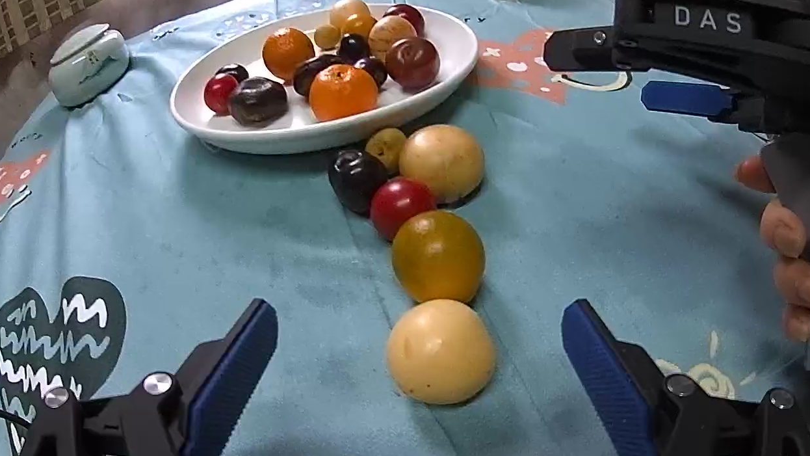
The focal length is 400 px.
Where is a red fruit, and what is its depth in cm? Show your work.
Location: (402, 198)
Opposite edges: (373, 223), (424, 185)
Apparent size = √((424 - 373)² + (223 - 185)²) = 64 px
True size ≈ 3.0 cm
Distance = focal length · true size / apparent size = 400 · 3.0 / 64 = 18.8 cm
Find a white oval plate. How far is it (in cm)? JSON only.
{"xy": [296, 131], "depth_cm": 21.2}
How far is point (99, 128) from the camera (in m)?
0.331
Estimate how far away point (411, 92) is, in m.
0.292
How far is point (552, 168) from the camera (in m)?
0.226
